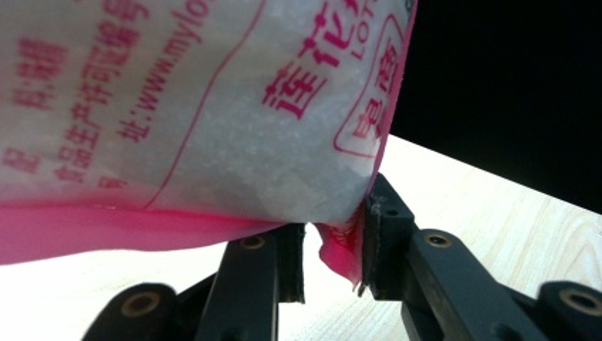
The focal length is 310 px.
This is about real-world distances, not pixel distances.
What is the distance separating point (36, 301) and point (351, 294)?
0.151 meters

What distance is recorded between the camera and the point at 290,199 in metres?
0.071

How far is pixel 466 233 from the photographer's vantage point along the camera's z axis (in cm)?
21.9

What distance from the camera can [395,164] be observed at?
11.91 inches

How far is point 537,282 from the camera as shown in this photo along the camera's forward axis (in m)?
0.185

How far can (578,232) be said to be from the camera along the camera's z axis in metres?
0.234

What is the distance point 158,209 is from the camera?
6.2 centimetres

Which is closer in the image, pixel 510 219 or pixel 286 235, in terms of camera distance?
pixel 286 235

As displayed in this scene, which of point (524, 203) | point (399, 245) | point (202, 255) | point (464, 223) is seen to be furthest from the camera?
point (524, 203)

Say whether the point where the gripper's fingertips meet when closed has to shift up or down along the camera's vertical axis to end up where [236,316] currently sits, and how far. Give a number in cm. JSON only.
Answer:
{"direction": "down", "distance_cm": 1.7}

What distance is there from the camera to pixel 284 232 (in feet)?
0.254

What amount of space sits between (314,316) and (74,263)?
0.426 ft

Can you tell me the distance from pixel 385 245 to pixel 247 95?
0.048m

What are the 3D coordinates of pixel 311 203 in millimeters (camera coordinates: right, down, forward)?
(2, 8, 73)

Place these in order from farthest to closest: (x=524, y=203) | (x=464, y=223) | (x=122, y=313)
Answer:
(x=524, y=203) > (x=464, y=223) > (x=122, y=313)

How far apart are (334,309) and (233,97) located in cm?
13.3

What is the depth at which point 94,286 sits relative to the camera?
15.2cm

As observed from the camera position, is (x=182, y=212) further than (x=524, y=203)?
No

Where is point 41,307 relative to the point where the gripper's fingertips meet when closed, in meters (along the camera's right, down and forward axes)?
(-0.128, 0.055, 0.027)

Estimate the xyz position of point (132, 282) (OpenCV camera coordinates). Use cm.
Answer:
(-8.6, 5.7, 15.7)

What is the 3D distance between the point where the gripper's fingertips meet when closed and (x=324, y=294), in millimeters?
75

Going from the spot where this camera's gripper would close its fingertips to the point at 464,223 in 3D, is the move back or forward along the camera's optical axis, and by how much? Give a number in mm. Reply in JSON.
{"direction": "forward", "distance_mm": 115}

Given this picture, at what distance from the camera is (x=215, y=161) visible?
60 mm

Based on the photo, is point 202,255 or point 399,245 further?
point 202,255

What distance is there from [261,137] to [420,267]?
0.143 ft

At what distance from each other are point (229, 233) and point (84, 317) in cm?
11.9

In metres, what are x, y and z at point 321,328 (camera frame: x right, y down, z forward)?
(0.010, 0.075, 0.145)
